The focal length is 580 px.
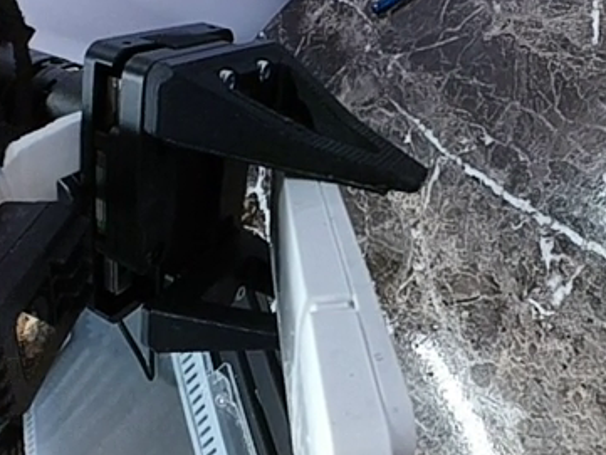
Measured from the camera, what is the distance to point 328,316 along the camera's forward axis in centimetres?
10.7

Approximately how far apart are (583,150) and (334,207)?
24.4 centimetres

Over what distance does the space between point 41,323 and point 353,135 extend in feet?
0.336

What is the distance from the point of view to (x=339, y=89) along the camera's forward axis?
1.675 feet

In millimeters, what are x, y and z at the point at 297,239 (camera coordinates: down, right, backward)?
(3, -1, -132)

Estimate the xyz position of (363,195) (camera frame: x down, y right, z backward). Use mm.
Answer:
(-25, 47, -444)

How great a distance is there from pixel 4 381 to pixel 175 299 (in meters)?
0.088

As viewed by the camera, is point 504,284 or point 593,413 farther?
point 504,284

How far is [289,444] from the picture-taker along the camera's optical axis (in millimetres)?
401

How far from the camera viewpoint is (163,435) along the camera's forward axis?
50.5 centimetres

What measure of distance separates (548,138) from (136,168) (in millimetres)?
274

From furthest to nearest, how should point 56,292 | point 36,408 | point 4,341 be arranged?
point 36,408 > point 56,292 > point 4,341

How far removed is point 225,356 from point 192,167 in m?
0.325

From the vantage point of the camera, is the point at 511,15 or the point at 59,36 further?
the point at 59,36

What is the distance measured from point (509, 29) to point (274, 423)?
34.8cm

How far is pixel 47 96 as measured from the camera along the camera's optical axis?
19.6 centimetres

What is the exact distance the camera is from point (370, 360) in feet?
0.318

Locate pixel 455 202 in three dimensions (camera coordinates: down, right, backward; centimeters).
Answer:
(-1.7, 10.3, -37.9)

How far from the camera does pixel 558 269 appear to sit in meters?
0.310

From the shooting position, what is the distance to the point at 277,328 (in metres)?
0.182

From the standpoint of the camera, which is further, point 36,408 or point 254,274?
point 36,408

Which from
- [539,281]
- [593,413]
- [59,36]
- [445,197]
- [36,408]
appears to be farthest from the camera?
[36,408]

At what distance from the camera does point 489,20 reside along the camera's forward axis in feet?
1.358
